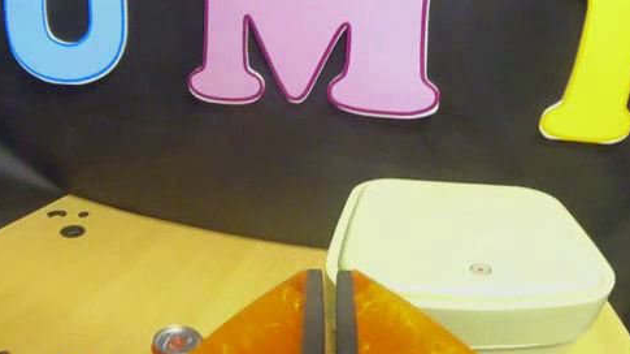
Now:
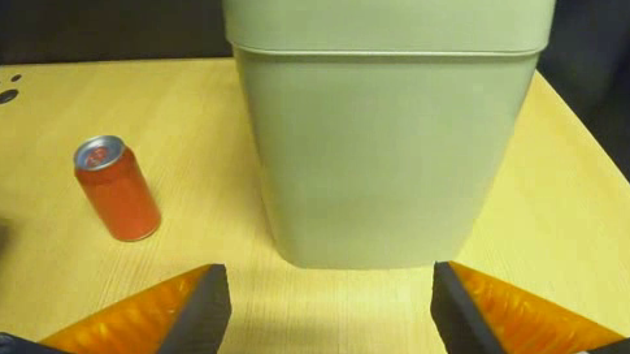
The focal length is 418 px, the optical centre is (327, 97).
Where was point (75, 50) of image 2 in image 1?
[148, 205]
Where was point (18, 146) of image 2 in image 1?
[81, 287]
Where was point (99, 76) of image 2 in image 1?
[168, 236]
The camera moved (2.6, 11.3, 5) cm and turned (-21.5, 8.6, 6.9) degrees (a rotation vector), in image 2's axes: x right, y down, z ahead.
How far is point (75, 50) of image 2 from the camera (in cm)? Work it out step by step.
Match in image 1: (148, 205)
Lens distortion: too large to triangulate
Depth by eye ≈ 69.6 cm
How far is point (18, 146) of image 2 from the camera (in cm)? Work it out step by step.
Match in image 1: (81, 287)
Lens distortion: too large to triangulate
Depth by eye ≈ 50.9 cm
